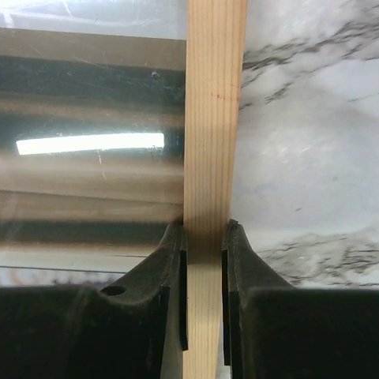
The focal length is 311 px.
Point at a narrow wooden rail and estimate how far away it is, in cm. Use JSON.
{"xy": [214, 95], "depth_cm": 12.5}
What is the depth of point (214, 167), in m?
0.139
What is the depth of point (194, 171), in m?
0.140
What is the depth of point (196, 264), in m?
0.155
